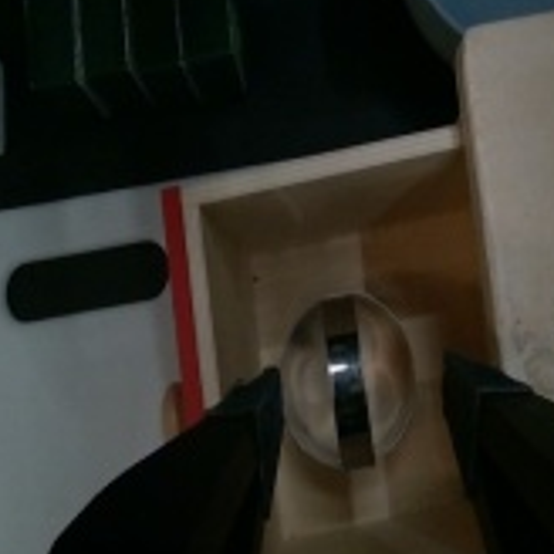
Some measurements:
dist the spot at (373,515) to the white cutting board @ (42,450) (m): 0.178
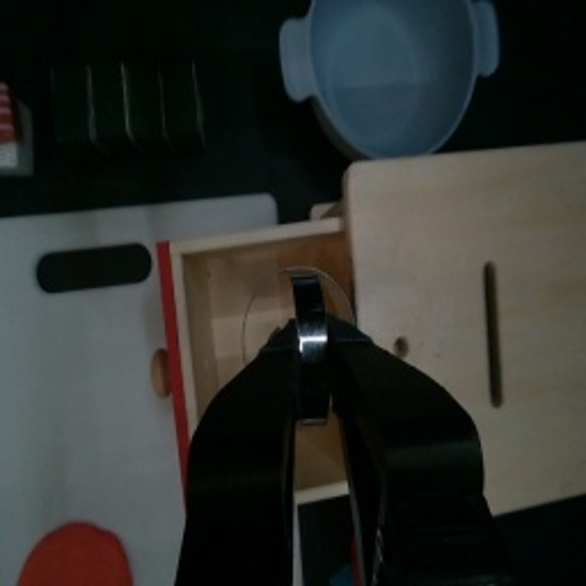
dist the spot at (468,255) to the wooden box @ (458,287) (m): 0.016
